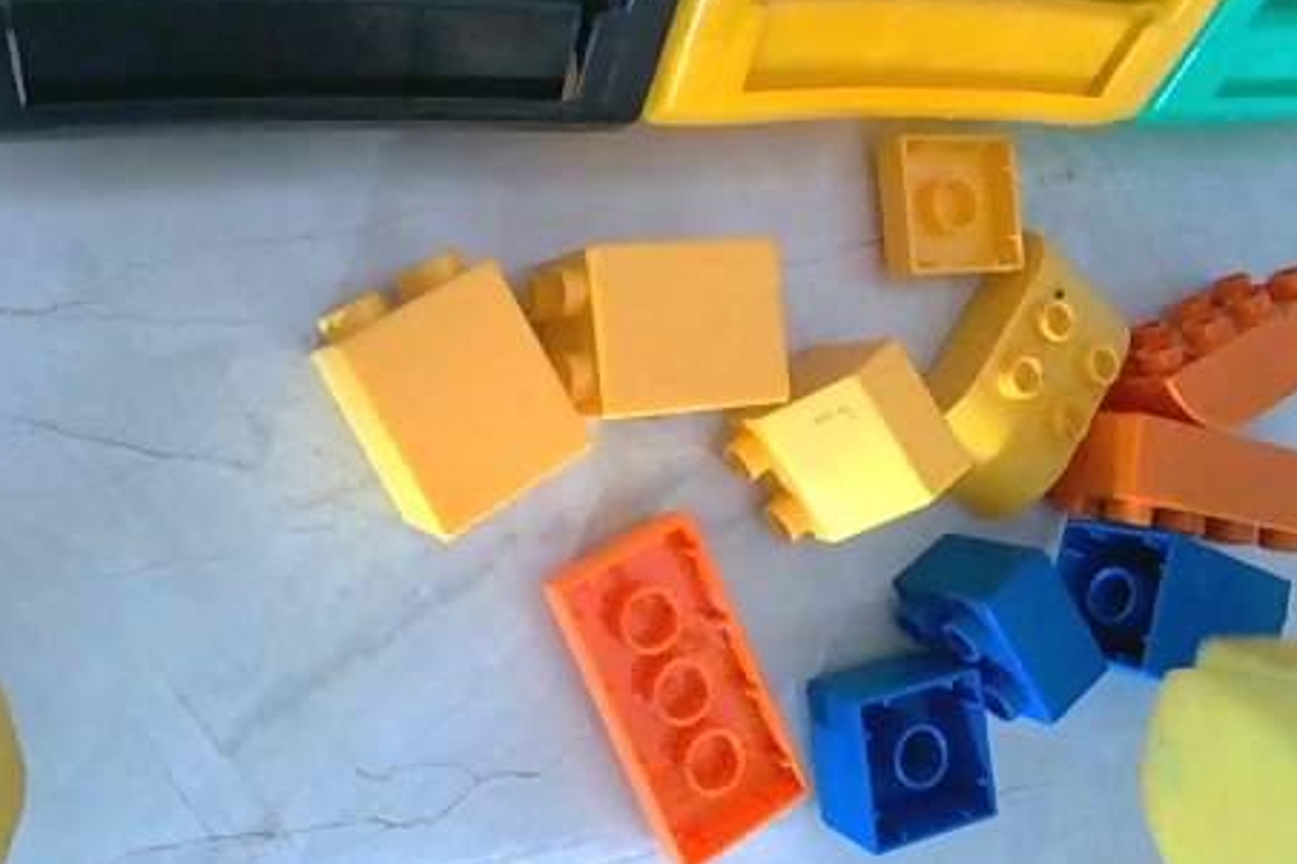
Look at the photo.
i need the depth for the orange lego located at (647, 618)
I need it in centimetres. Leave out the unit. 22.5
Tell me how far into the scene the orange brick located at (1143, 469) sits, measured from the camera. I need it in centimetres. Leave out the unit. 24.4
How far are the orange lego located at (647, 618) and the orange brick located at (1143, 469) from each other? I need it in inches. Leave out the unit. 4.5
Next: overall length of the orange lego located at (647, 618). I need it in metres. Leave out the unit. 0.066
